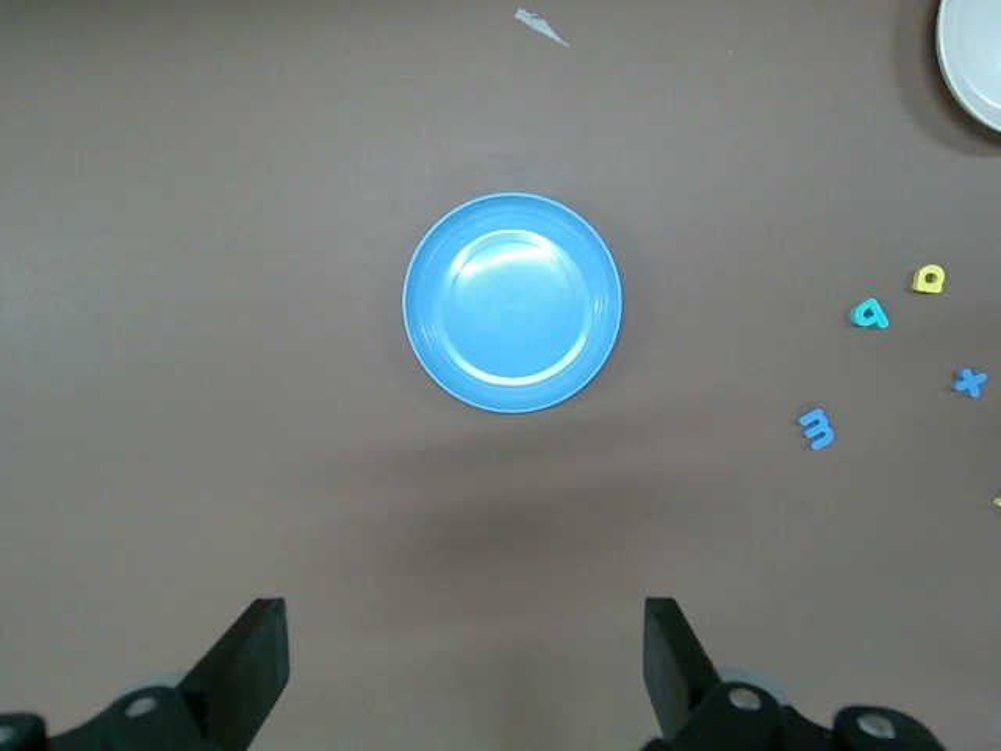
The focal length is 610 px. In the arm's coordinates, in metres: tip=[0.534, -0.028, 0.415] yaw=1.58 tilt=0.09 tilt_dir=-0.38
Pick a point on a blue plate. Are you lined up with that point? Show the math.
Blue plate: pixel (512, 290)
Where the gripper would land: (508, 374)
Offset right in the image ≈ 0.005 m
Offset up in the image ≈ 0.078 m
Image right, in the arm's axes = (cos(yaw), sin(yaw)) = (cos(1.58), sin(1.58)) = (-0.009, 1.000)
Image up, in the arm's axes = (-sin(yaw), cos(yaw)) = (-1.000, -0.009)
Move = offset right × image right + offset up × image up = 0.005 × (-0.009, 1.000) + 0.078 × (-1.000, -0.009) = (-0.078, 0.004) m
Goal = tip + move = (0.534, -0.028) + (-0.078, 0.004) = (0.456, -0.024) m
Length of the move = √((-0.078)² + 0.004²) = 0.078 m
Lined up (within 0.02 m)? 0.078 ≥ 0.02, so no
